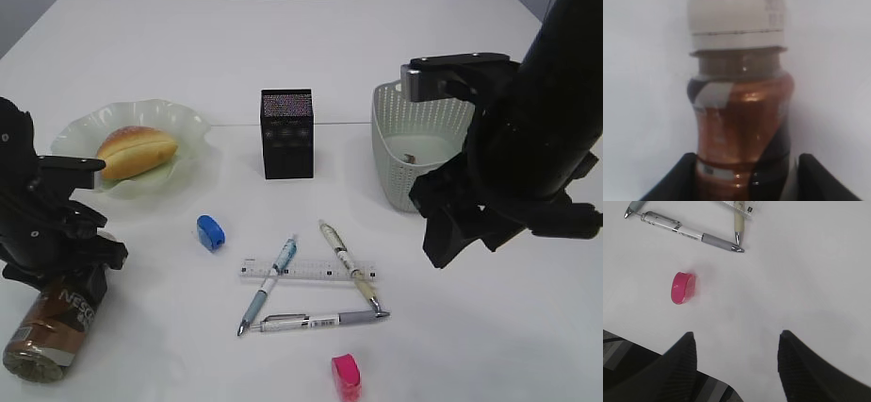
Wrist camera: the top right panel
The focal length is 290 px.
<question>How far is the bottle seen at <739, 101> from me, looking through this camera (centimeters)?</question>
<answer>8.7 centimeters</answer>
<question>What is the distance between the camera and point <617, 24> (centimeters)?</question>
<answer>12.4 centimeters</answer>
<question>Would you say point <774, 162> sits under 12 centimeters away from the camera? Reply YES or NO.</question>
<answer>YES</answer>
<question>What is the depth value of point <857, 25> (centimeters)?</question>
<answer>12.3 centimeters</answer>
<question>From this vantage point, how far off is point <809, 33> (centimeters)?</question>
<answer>12.4 centimeters</answer>
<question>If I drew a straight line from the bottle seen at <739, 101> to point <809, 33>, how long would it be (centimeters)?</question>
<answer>5.6 centimeters</answer>
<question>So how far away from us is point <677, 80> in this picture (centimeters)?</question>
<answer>13.1 centimeters</answer>
